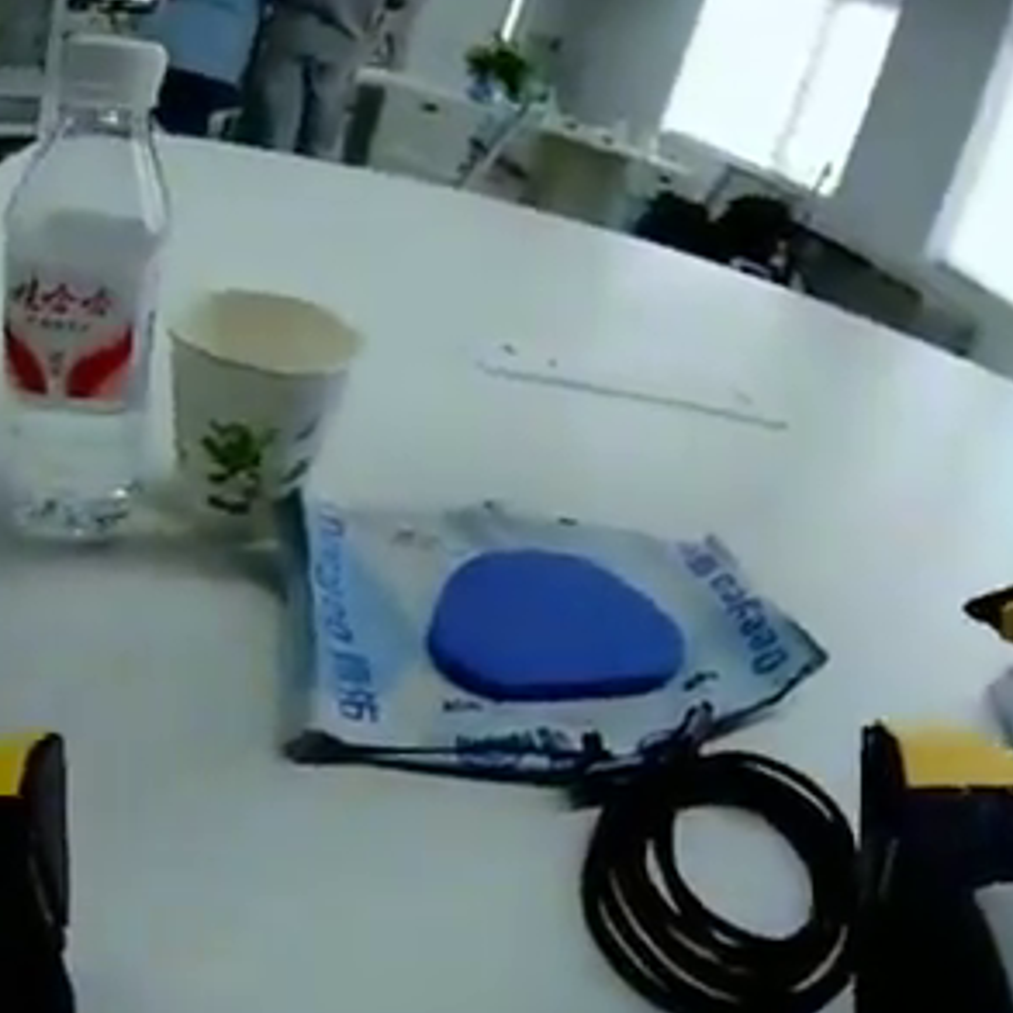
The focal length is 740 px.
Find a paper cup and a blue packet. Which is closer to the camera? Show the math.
Paper cup: pixel (257, 402), depth ≈ 24.8 cm
Blue packet: pixel (537, 624), depth ≈ 27.4 cm
Depths: 24.8 < 27.4
Closer to the camera: paper cup
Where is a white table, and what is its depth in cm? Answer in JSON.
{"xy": [890, 444], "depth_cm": 65.2}
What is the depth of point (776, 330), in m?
0.900
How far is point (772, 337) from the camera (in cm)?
86.3
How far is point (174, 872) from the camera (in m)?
0.161
